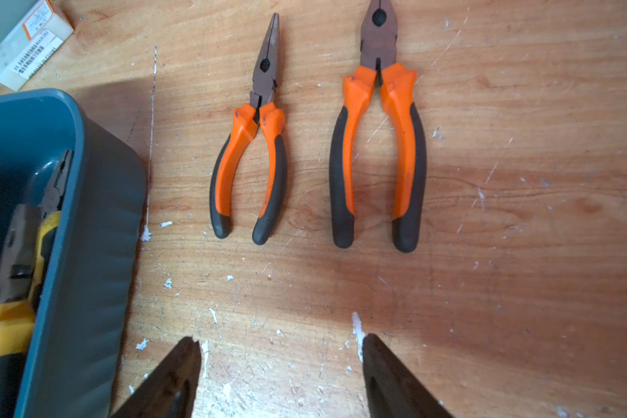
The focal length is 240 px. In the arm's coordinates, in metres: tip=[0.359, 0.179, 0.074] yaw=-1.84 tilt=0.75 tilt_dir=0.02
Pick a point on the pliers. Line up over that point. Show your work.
Pliers: at (378, 68)
Going straight down, the gripper lands at: (305, 322)
Gap right in the image ≈ 0.054 m
Gap up in the image ≈ 0.153 m
Image right, in the arm's axes = (cos(yaw), sin(yaw)) = (cos(-1.84), sin(-1.84)) = (-0.266, -0.964)
Image up, in the arm's axes = (-sin(yaw), cos(yaw)) = (0.964, -0.266)
Move = gap right * image right + gap up * image up = 0.054 * (-0.266, -0.964) + 0.153 * (0.964, -0.266) = (0.133, -0.093) m
New position = tip + move = (0.359, 0.179) + (0.133, -0.093) = (0.492, 0.086) m
Distance to move = sqrt(0.133^2 + (-0.093)^2) = 0.162 m
Lined up to begin with (within 0.02 m)? 0.162 >= 0.02, so no
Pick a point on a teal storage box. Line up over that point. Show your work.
Teal storage box: at (6, 138)
Going straight down, the gripper lands at: (305, 322)
Gap right in the image ≈ -0.251 m
Gap up in the image ≈ 0.132 m
Image right, in the arm's axes = (cos(yaw), sin(yaw)) = (cos(-1.84), sin(-1.84)) = (-0.266, -0.964)
Image up, in the arm's axes = (-sin(yaw), cos(yaw)) = (0.964, -0.266)
Move = gap right * image right + gap up * image up = -0.251 * (-0.266, -0.964) + 0.132 * (0.964, -0.266) = (0.194, 0.207) m
New position = tip + move = (0.359, 0.179) + (0.194, 0.207) = (0.553, 0.386) m
Distance to move = sqrt(0.194^2 + 0.207^2) = 0.284 m
Lined up to begin with (within 0.02 m)? 0.284 >= 0.02, so no
